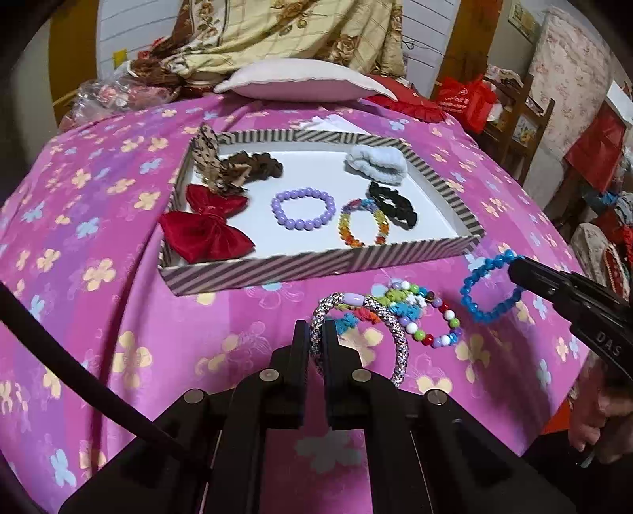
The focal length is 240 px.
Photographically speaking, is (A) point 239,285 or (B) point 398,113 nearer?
(A) point 239,285

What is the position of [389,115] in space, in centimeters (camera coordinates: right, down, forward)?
(20.4, -41.7, 56.4)

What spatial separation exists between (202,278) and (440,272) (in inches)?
9.02

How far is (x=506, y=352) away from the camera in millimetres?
186

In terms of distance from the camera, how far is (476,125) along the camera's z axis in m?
0.871

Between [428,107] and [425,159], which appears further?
[428,107]

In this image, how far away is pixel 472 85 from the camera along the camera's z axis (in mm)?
829

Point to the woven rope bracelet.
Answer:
(391, 325)

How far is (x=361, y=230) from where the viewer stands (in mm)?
252

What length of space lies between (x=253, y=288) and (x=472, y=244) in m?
0.244

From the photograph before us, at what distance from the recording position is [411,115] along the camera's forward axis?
618mm

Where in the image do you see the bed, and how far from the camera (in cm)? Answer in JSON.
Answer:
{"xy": [130, 324], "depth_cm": 13.6}

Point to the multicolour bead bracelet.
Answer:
[431,320]

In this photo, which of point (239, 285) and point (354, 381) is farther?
point (239, 285)

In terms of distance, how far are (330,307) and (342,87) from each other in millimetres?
545

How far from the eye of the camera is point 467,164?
1.571ft

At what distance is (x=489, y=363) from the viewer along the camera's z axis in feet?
0.580

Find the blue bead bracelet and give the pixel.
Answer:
[488,291]

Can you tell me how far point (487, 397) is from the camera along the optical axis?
0.511ft

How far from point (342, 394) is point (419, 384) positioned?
4.86 inches

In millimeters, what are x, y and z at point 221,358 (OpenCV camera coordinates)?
(-67, 65, 153)

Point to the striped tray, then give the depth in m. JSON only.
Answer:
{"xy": [300, 269], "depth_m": 0.187}
